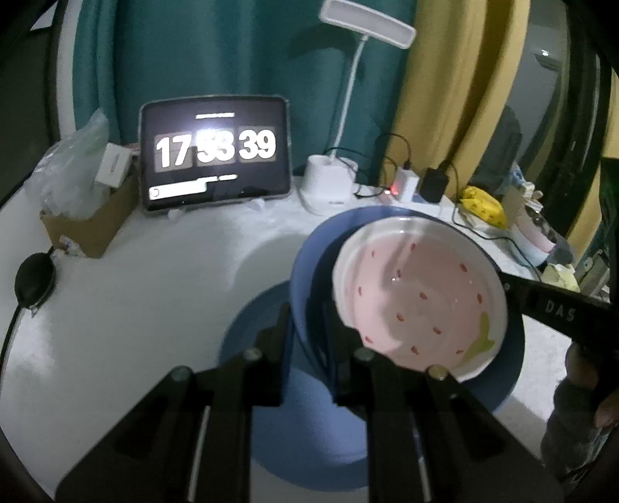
1. What's the z-distance of the pink speckled plate @ column 421, row 306 from the camera (millimetres)? Reply in plain English.
Roughly 169 mm from the viewpoint.
2. Which of the blue bowl @ column 309, row 279 and the blue plate @ column 255, row 321 is at the front, depth-wise? Reply in plain English.
Looks like the blue bowl.
3. From the camera, how far is point column 460, row 218 (millimetres)? Reply in plain English.
Close to 471 mm.
4. Tell me how far into the scene point column 469, row 235 sits, measured from the camera. Measure in millimetres. Reply in plain English.
Roughly 422 mm from the viewpoint.
5. How far away does point column 374, row 176 sit from the point where this was shot (millimetres)? Reply in plain English.
About 504 mm from the camera.
6. If I drew a straight line from the blue plate @ column 255, row 321 to the blue bowl @ column 309, row 279, how long would it be (millimetres)? Reply in plain English.
~86 mm
7. Give me the range from the camera to point column 217, row 373. Measure in millimetres. Reply in plain English.
Around 65 mm.
8. Point column 440, row 137: less than 200 mm from camera? True or false?
false
